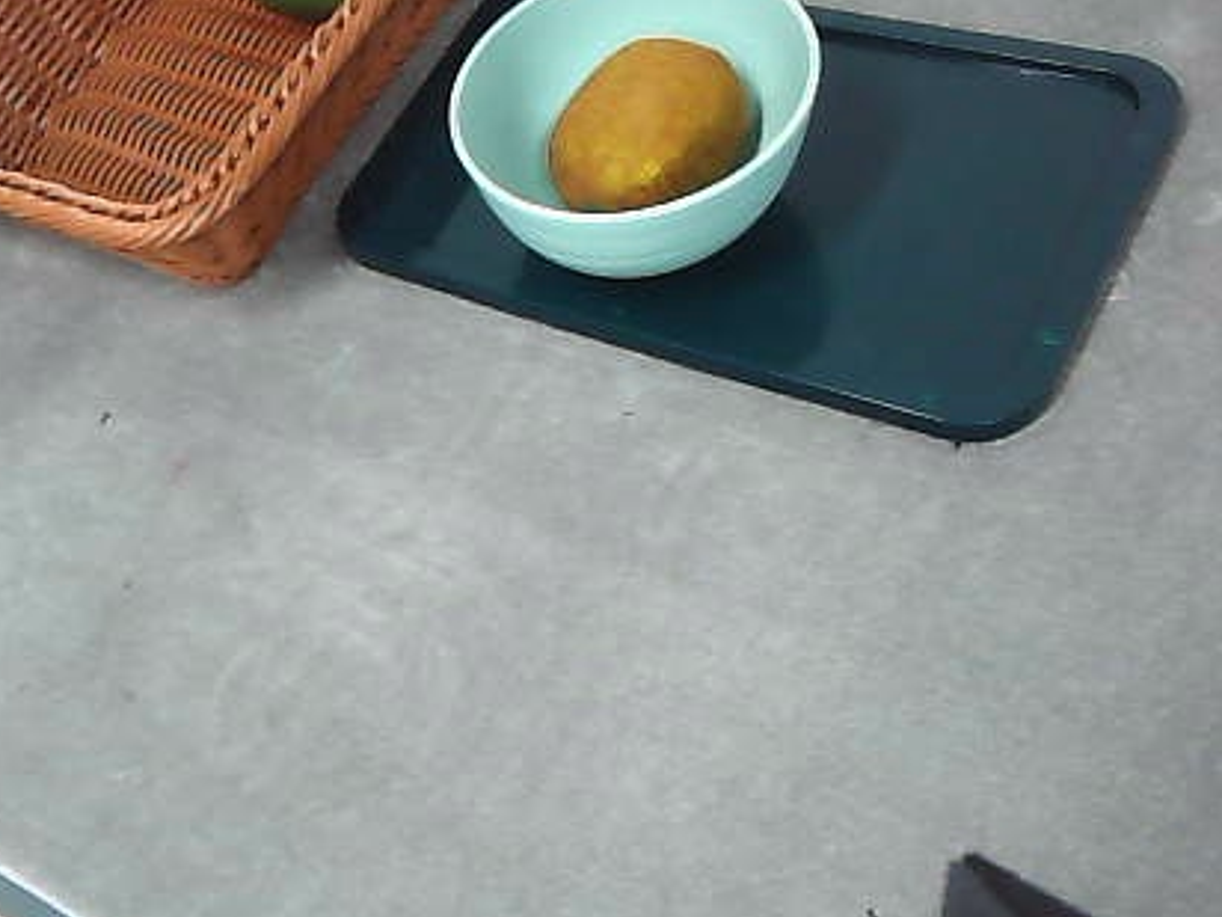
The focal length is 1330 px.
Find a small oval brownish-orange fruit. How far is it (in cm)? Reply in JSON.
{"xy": [654, 120], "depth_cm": 43.8}
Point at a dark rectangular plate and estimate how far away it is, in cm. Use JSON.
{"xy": [959, 227], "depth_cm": 44.3}
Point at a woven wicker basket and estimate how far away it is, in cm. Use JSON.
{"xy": [143, 96], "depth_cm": 57.1}
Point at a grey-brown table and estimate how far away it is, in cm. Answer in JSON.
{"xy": [369, 648], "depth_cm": 42.4}
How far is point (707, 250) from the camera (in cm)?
43.4
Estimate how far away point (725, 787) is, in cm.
37.4
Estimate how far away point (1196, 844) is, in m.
0.338
